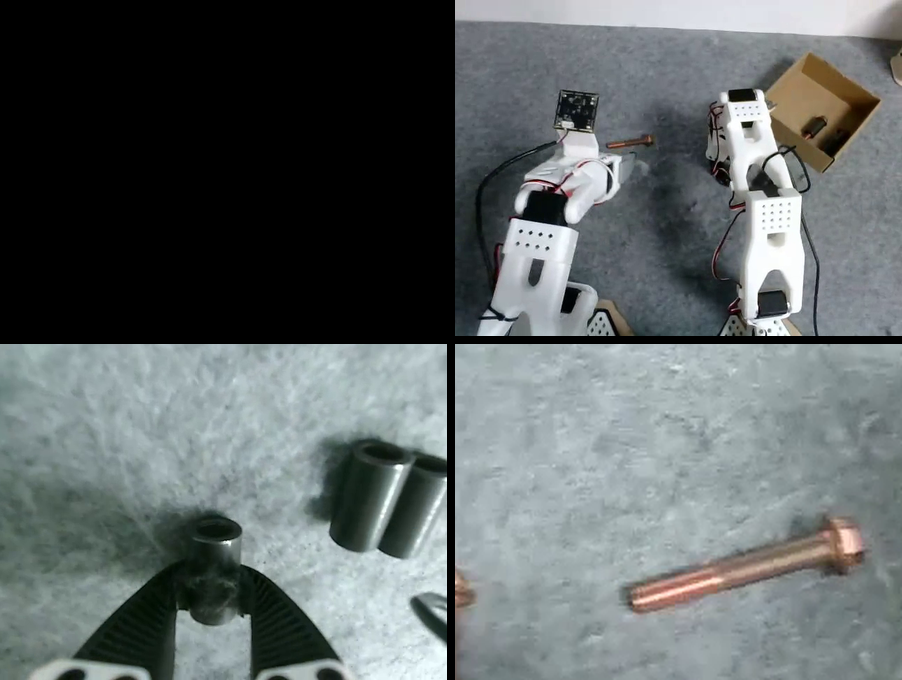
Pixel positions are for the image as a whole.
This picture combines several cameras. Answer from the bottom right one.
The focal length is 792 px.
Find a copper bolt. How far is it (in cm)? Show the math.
Location: (747, 568)
Edges: (622, 587), (862, 539)
Size in pixels = sqrt((862 - 622)**2 + (587 - 539)**2) = 245 px
Actual size ~ 7.7 cm
Depth = focal length * actual size / size in pixels = 792 * 7.7 / 245 = 24.9 cm
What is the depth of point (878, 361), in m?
0.282
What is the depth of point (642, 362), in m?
0.283
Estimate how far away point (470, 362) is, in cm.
28.4
